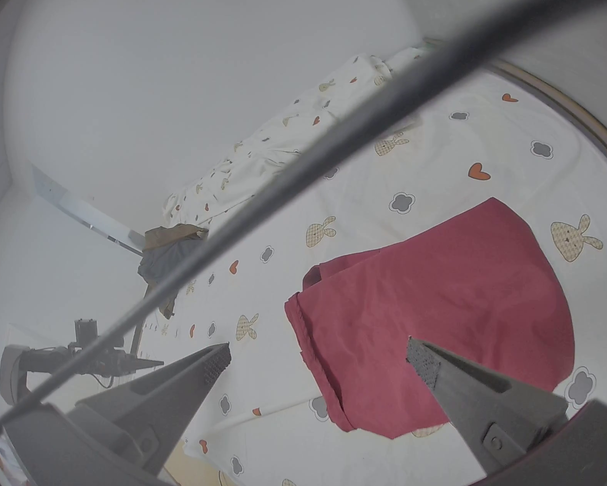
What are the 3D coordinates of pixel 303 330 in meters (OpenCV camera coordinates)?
(-0.001, 0.119, 0.258)

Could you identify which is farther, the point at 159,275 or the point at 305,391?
the point at 159,275

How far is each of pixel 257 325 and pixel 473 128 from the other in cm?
61.9

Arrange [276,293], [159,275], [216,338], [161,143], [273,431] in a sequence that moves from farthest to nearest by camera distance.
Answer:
[161,143] → [159,275] → [216,338] → [276,293] → [273,431]

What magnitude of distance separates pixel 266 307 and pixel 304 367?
159 millimetres

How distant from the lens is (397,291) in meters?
0.20

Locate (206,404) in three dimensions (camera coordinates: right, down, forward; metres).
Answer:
(-0.253, 0.402, 0.389)

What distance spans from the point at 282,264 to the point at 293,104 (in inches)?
31.26

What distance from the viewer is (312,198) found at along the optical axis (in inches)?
19.46

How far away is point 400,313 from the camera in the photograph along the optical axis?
188 millimetres

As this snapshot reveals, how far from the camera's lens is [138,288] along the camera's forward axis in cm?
258.8

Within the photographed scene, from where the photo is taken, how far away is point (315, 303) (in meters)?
0.27

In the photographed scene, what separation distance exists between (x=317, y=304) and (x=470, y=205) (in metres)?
0.28

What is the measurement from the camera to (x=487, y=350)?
121 millimetres

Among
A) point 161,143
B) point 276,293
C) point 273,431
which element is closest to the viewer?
point 273,431

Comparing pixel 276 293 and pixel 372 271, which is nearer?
pixel 372 271

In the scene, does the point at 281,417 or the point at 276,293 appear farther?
the point at 276,293

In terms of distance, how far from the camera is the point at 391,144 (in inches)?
16.10

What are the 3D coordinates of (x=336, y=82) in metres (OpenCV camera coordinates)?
(0.131, -0.707, 0.725)

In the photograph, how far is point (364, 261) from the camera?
10.22 inches

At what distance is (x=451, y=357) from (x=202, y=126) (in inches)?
54.98

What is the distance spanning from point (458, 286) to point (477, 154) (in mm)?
275

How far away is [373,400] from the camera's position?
0.534 feet
